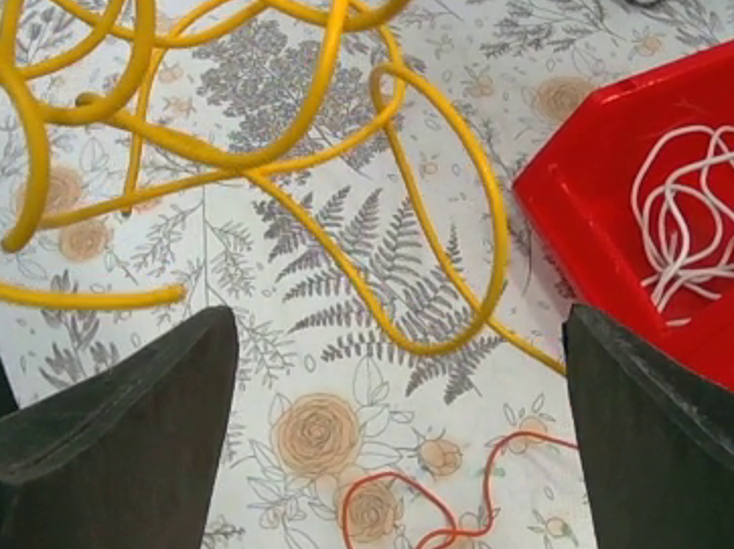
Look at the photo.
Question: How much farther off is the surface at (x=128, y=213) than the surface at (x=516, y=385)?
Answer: 7.2 cm

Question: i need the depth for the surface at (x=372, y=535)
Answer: 34.8 cm

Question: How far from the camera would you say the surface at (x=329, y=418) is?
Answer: 37.6 cm

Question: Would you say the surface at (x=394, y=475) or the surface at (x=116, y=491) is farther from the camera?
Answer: the surface at (x=394, y=475)

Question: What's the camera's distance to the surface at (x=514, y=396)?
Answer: 37.2 cm

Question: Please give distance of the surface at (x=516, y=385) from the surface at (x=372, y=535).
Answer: 9.3 cm

